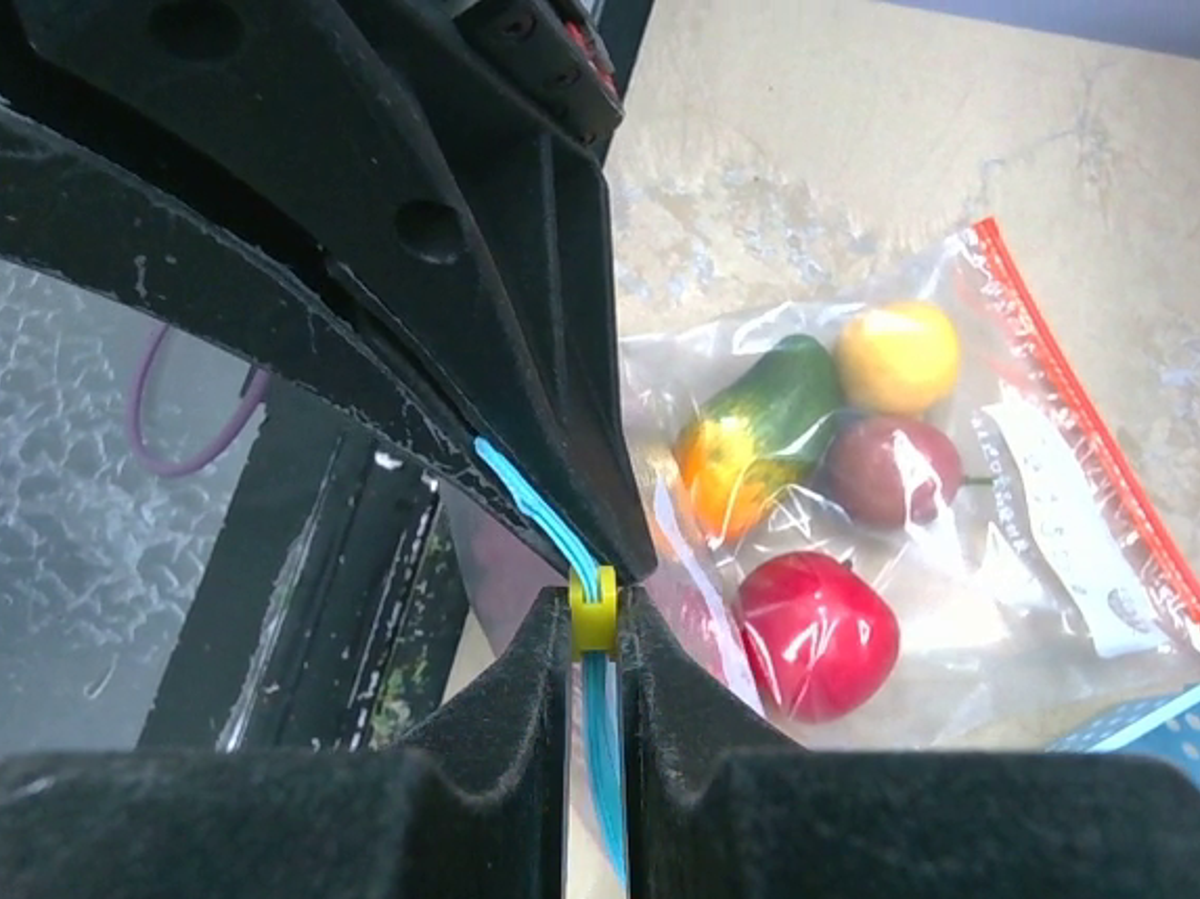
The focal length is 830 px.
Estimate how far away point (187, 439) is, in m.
0.47
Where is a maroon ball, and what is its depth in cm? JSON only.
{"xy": [893, 470], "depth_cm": 39.8}
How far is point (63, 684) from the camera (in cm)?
43.2
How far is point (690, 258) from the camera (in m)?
0.49
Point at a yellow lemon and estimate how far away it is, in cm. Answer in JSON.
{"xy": [897, 355], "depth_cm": 41.0}
